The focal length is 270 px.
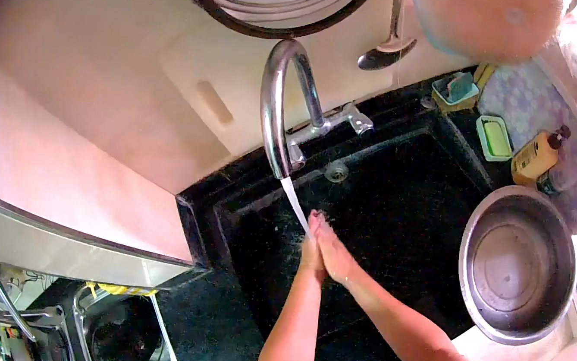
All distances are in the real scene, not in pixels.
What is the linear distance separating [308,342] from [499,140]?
655mm

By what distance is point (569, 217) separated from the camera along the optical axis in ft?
1.084

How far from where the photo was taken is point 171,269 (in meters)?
0.511

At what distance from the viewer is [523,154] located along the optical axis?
449 millimetres

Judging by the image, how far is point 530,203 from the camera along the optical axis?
0.407 metres

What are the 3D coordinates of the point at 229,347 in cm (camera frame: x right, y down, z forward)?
(-15.9, 39.1, 53.4)

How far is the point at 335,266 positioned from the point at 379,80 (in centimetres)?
38.2

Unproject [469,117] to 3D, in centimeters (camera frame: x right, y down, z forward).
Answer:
(52.5, -20.8, 64.0)

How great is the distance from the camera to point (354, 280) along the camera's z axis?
1.466 feet

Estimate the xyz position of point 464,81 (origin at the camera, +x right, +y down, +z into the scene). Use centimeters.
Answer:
(45.4, -28.4, 56.0)

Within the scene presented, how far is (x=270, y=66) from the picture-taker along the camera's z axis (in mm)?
261

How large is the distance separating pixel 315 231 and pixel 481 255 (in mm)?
375

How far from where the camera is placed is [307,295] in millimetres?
446

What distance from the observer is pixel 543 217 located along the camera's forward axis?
1.252 ft

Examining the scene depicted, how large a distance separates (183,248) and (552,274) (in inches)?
32.65

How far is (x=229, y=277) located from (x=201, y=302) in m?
0.106

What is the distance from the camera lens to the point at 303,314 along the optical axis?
416 millimetres
